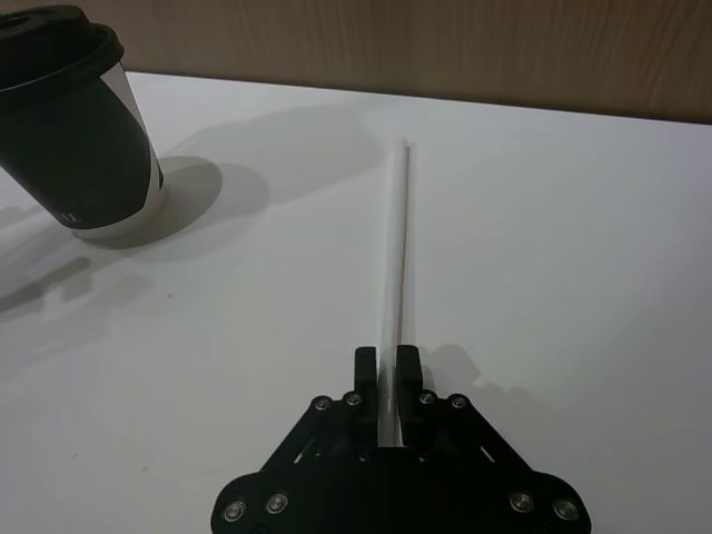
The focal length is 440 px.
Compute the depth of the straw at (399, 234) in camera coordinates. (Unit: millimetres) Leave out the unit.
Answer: 225
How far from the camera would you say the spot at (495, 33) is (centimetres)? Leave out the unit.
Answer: 29.5
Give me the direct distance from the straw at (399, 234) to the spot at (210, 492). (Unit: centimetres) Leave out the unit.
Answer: 14.1
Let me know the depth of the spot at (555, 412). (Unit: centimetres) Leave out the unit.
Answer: 15.6
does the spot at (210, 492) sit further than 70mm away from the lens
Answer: Yes.
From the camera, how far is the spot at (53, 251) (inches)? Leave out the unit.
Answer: 9.6
